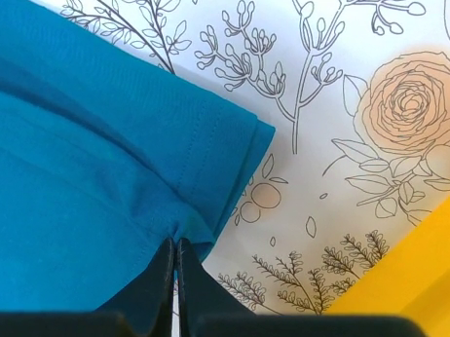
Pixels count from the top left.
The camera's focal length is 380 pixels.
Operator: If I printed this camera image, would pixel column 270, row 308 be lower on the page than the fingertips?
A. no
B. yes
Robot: B.
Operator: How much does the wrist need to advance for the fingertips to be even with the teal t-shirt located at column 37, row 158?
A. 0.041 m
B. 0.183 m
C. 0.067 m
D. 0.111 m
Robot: A.
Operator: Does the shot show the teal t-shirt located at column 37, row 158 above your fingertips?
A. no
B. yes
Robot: B.
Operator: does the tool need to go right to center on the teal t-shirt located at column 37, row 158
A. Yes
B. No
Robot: B.
